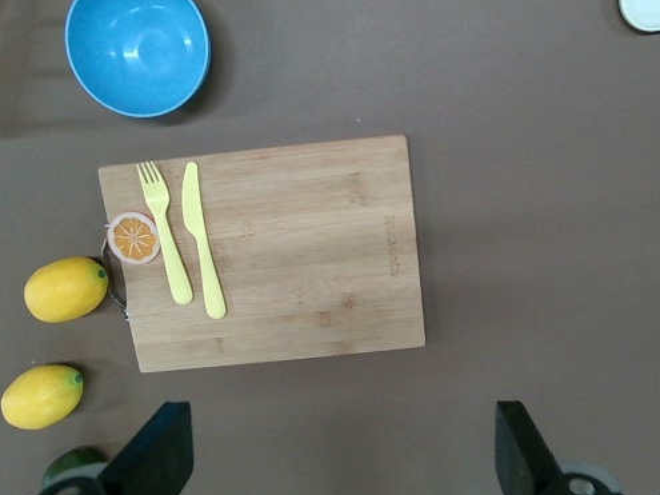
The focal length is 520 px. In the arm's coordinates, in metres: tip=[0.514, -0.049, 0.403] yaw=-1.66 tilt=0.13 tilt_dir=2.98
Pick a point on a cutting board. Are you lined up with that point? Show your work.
Cutting board: pixel (312, 222)
Spot straight below the gripper: (371, 194)
Error right in the picture: about -0.063 m
Error up in the picture: about -0.029 m
Picture right, in the arm's axes = (cos(yaw), sin(yaw)) = (cos(-1.66), sin(-1.66)) = (-0.089, -0.996)
Picture up, in the arm's axes = (-sin(yaw), cos(yaw)) = (0.996, -0.089)
Move = error right * picture right + error up * picture up = -0.063 * (-0.089, -0.996) + (-0.029) * (0.996, -0.089) = (-0.023, 0.065) m
New position = tip + move = (0.514, -0.049) + (-0.023, 0.065) = (0.491, 0.016) m
Length of the move = sqrt((-0.023)^2 + 0.065^2) = 0.069 m
Lined up (within 0.02 m)? 0.069 >= 0.02, so no
